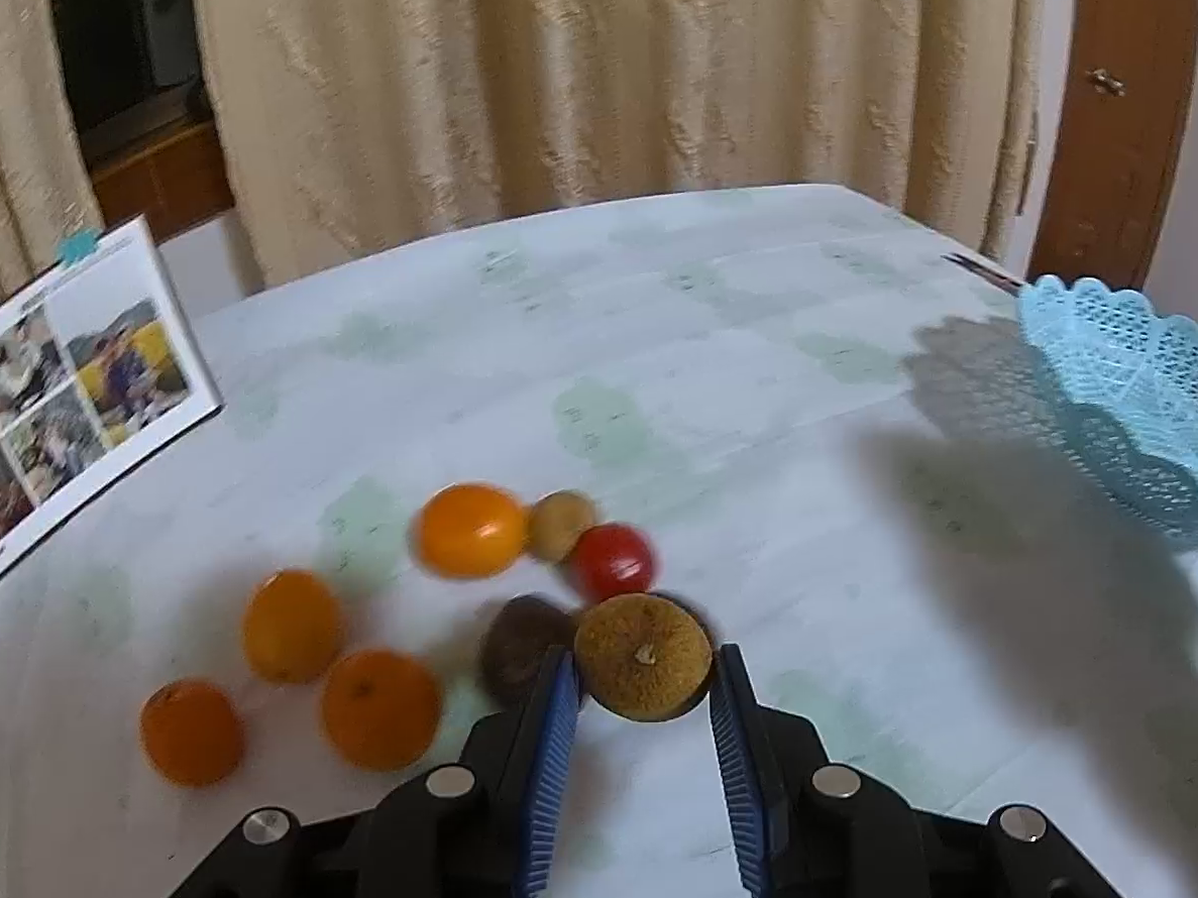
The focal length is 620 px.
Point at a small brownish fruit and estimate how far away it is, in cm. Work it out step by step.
Location: (561, 516)
Opposite edges: (531, 553), (582, 494)
Size in pixels = √((582 - 531)² + (553 - 494)²) = 78 px
Actual size ≈ 2.9 cm
Depth = focal length · actual size / size in pixels = 620 · 2.9 / 78 = 23.1 cm
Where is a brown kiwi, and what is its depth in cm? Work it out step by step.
Location: (640, 648)
Opposite edges: (575, 650), (710, 665)
Size in pixels = √((710 - 575)² + (665 - 650)²) = 136 px
Actual size ≈ 2.6 cm
Depth = focal length · actual size / size in pixels = 620 · 2.6 / 136 = 11.9 cm
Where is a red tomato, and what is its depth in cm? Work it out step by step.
Location: (612, 561)
Opposite edges: (568, 569), (652, 551)
Size in pixels = √((652 - 568)² + (569 - 551)²) = 86 px
Actual size ≈ 3.0 cm
Depth = focal length · actual size / size in pixels = 620 · 3.0 / 86 = 21.6 cm
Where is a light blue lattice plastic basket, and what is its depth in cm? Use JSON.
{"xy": [1122, 374], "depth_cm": 30.9}
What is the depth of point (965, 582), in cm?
22.2
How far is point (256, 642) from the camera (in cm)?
18.1
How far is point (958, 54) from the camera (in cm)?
67.0
